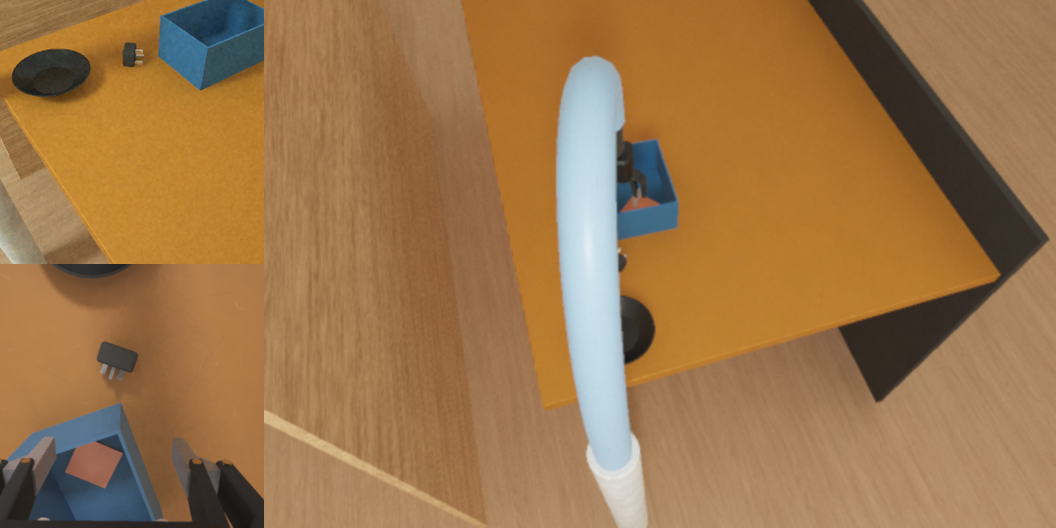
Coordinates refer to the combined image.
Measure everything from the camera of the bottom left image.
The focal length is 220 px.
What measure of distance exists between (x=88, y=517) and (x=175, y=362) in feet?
0.855

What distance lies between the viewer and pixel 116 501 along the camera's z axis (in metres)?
0.329

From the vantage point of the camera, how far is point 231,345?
0.282m

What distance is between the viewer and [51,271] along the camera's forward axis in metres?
0.253

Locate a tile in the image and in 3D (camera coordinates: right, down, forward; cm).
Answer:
(94, 463), at (-5.2, 9.3, 30.8)

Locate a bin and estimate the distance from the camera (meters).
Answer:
(86, 495), 0.325 meters

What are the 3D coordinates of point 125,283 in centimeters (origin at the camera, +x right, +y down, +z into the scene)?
(-0.8, -13.0, 25.9)

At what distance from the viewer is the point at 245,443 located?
316 mm

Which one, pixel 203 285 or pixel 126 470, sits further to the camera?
pixel 126 470

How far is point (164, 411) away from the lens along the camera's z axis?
300 mm

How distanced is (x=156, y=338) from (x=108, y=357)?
0.227ft

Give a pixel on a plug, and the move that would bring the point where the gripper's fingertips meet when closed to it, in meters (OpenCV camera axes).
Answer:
(116, 359), offset (-0.005, -0.075, 0.099)

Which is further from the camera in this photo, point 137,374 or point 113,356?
point 137,374

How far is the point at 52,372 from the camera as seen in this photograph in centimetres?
28.2

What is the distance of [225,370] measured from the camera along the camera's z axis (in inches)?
11.40

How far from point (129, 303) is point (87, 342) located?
2.67 inches

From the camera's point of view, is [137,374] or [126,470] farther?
[126,470]

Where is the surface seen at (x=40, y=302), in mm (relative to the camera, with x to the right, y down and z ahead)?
(-109, -112, 261)

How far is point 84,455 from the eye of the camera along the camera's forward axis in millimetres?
305

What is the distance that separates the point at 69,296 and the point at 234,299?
19.3 centimetres
